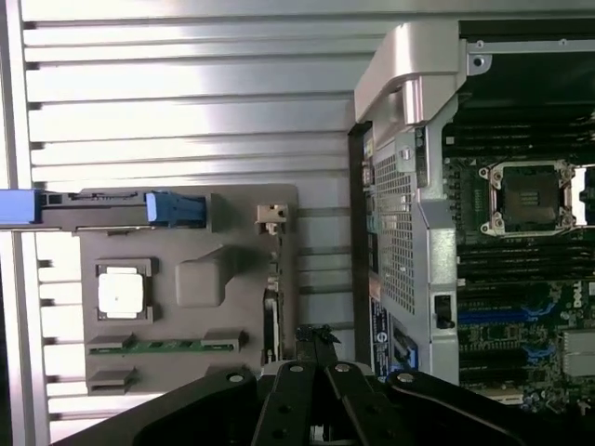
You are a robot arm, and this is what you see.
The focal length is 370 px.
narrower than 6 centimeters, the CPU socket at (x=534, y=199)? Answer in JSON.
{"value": false}
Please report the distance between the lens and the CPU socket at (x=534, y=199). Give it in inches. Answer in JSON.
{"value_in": 14.3}
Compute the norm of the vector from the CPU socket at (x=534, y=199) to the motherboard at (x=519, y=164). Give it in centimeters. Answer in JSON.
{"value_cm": 3.8}
